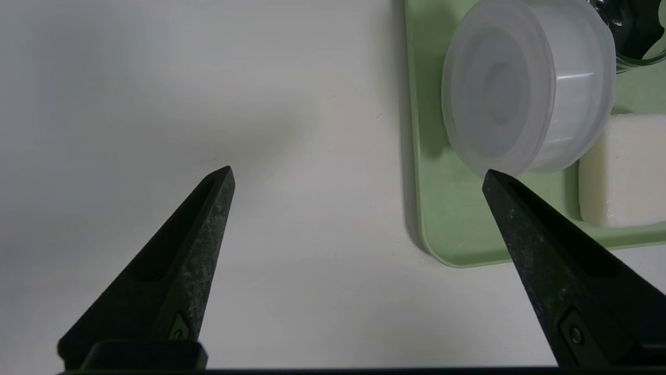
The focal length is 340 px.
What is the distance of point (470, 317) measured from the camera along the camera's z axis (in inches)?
10.56

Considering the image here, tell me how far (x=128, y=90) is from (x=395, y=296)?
0.245 m

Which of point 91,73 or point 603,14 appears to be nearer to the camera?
point 91,73

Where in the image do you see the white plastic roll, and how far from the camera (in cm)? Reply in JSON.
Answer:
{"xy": [525, 85], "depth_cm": 17.0}

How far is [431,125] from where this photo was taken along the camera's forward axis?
0.254 m

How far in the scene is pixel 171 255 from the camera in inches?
3.19

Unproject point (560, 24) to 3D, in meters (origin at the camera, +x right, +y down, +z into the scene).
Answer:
(0.108, -0.078, 0.157)

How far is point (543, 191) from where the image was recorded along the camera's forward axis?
268 millimetres

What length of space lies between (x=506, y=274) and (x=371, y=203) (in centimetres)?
12.6

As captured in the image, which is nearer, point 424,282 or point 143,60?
point 143,60

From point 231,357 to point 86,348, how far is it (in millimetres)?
213

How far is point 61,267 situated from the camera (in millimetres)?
231

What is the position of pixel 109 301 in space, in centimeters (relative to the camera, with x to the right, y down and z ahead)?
(-4.6, 2.3, 6.9)

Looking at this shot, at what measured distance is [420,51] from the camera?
250 mm

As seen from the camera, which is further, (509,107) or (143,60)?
(143,60)

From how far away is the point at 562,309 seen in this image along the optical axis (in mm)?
82

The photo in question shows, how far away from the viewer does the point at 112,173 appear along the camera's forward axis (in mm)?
231

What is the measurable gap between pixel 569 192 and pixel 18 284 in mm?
415
